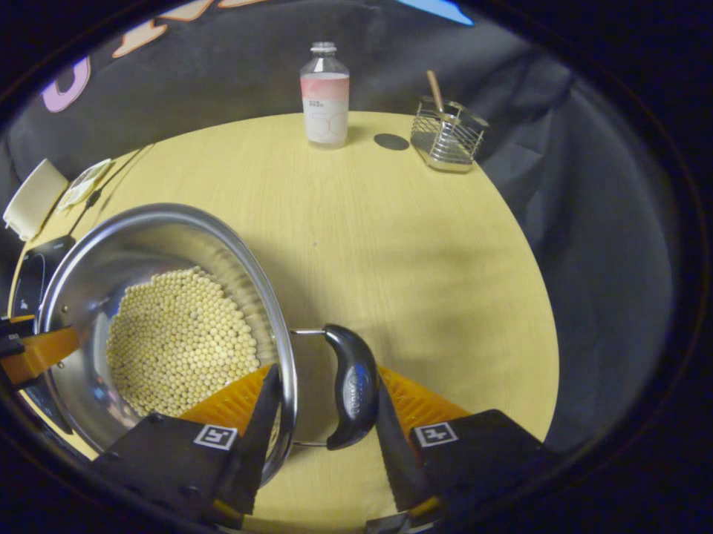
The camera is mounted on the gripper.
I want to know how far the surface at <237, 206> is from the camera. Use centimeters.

24.2 centimeters

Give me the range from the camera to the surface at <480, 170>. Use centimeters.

33.4 centimeters

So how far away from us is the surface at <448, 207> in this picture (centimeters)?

27.5 centimeters

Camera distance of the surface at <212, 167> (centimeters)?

27.9 centimeters

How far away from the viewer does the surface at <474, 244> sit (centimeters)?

25.0 centimeters

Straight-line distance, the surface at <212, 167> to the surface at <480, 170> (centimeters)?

42.9 centimeters

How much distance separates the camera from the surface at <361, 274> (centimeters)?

21.5 centimeters

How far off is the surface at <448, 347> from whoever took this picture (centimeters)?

18.9 centimeters

